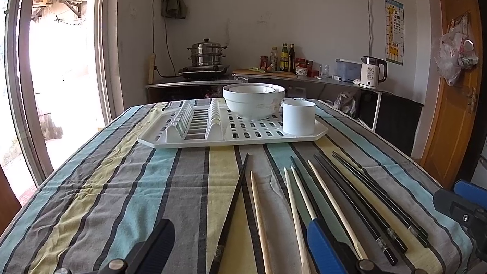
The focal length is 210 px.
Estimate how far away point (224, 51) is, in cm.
165.0
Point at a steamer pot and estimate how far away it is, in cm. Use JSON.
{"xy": [207, 56], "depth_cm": 140.0}
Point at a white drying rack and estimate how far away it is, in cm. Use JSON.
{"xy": [160, 140], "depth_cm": 39.0}
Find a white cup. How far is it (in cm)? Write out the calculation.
Location: (299, 117)
Edges: (282, 117), (315, 117)
Apparent span = 315 − 282 = 33 px
Actual span ≈ 6.5 cm
Distance = focal length × actual span ÷ apparent span = 210 × 6.5 ÷ 33 = 41.4 cm
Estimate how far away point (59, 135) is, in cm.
201.0
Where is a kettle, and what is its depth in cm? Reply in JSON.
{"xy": [373, 71], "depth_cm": 117.3}
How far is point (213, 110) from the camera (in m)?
0.54
